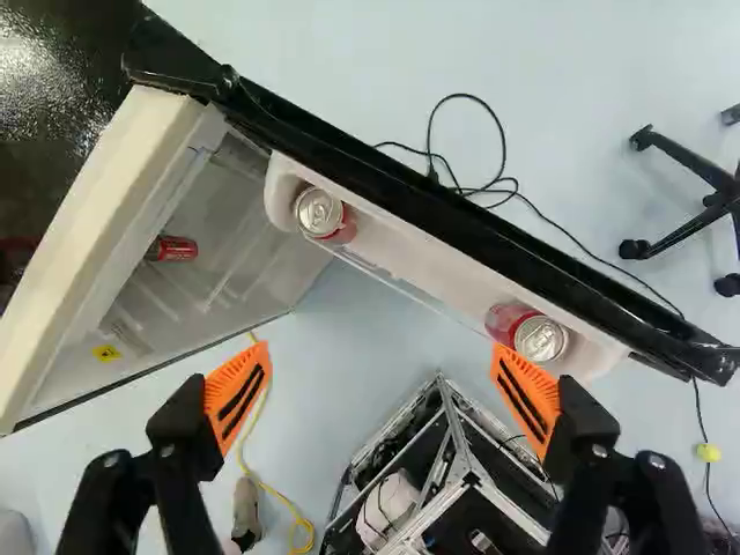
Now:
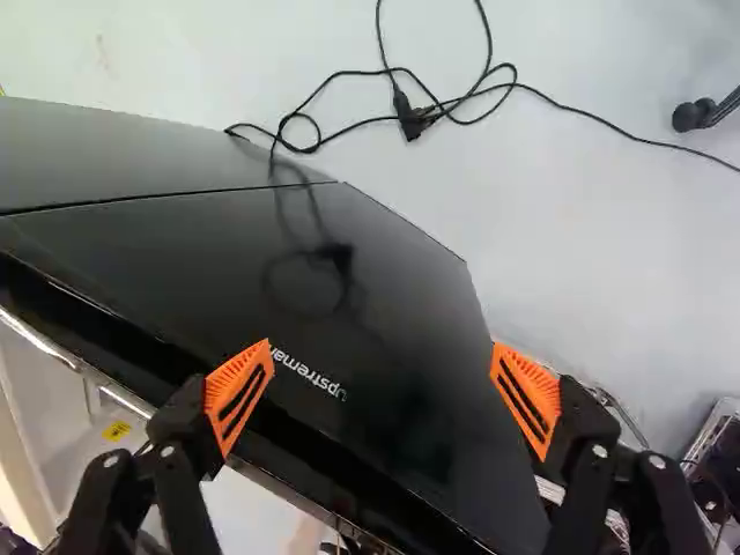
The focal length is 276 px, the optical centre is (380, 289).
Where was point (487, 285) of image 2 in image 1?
[465, 341]
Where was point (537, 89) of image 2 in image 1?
[530, 201]
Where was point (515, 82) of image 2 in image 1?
[515, 192]
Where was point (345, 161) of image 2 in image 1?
hidden
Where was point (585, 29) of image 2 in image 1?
[569, 173]
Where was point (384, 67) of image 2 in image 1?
[426, 151]
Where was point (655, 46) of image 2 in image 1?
[612, 197]
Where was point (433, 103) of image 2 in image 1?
[455, 186]
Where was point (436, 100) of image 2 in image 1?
[458, 185]
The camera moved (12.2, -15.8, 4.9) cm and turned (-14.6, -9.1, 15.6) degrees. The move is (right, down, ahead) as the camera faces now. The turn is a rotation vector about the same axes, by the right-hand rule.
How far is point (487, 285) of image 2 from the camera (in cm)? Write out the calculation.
Match in image 1: (465, 341)
Lens distortion: small
Without the rotation = (465, 341) rotated by (14.6, 9.1, -15.6) degrees = (517, 239)
Parallax in y = 239 - 285 = -46 px
Pixels from centre = 239 - 289 = -50 px
Depth = (focal length * move down - pixels from centre * move ahead) / parallax = (276 * (-15.8) - (-50) * 4.9) / (-46) = (-4360.8 - (-245)) / (-46) = -4115.8 / (-46) = 89.5 cm
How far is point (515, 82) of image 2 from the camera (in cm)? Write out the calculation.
Match in image 1: (515, 192)
Lens distortion: small
Without the rotation = (515, 192) rotated by (14.6, 9.1, -15.6) degrees = (551, 37)
Parallax in y = 37 - 82 = -45 px
Pixels from centre = 37 - 289 = -252 px
Depth = (focal length * move down - pixels from centre * move ahead) / parallax = (276 * (-15.8) - (-252) * 4.9) / (-45) = (-4360.8 - (-1234.8)) / (-45) = -3126 / (-45) = 69.5 cm
